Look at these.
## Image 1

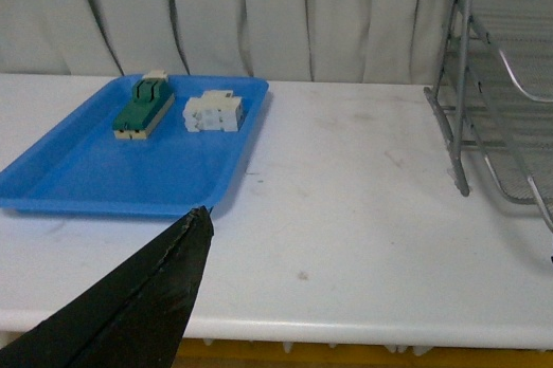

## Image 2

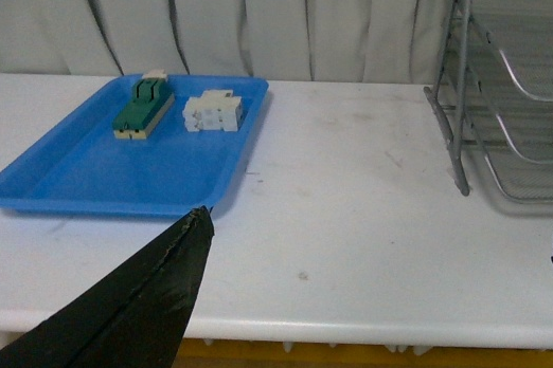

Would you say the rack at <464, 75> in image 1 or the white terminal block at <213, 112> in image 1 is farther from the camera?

I think the white terminal block.

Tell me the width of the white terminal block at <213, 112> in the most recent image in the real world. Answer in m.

Something like 0.084 m.

